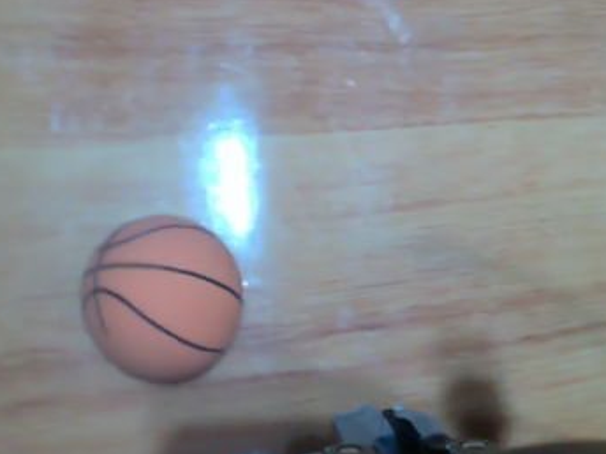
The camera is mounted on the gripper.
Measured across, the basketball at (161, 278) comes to 59 millimetres.
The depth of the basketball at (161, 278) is 274 millimetres.
